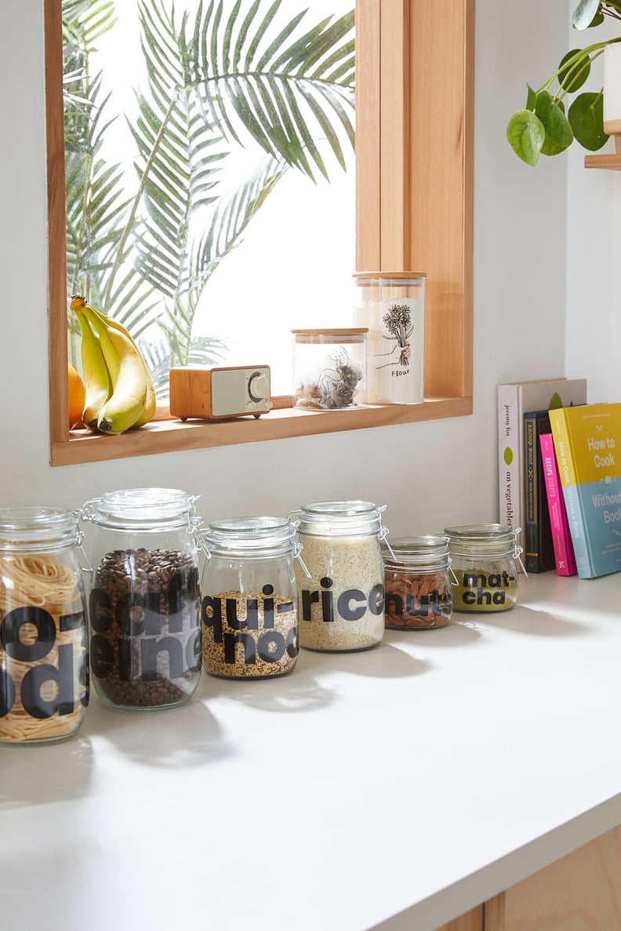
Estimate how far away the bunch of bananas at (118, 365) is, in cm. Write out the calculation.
Endpoints: (80, 295), (95, 433)
True size ≈ 17.2 cm
Size in pixels = sqrt((95 - 80)^2 + (433 - 295)^2) = 139 px
Focal length ≈ 1050 px
Depth = focal length * true size / size in pixels = 1050 * 17.2 / 139 = 129.9 cm
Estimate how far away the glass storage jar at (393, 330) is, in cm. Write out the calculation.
Endpoints: (388, 272), (388, 405)
True size ≈ 20.3 cm
Size in pixels = 405 - 272 = 133 px
Depth = focal length * true size / size in pixels = 1050 * 20.3 / 133 = 160.3 cm
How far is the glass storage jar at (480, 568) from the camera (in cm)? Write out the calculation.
Endpoints: (485, 523), (485, 613)
True size ≈ 12.6 cm
Size in pixels = 613 - 523 = 90 px
Depth = focal length * true size / size in pixels = 1050 * 12.6 / 90 = 147.0 cm
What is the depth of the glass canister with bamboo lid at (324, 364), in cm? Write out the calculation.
Endpoints: (329, 328), (329, 410)
True size ≈ 12.0 cm
Size in pixels = 410 - 328 = 82 px
Depth = focal length * true size / size in pixels = 1050 * 12.0 / 82 = 153.7 cm
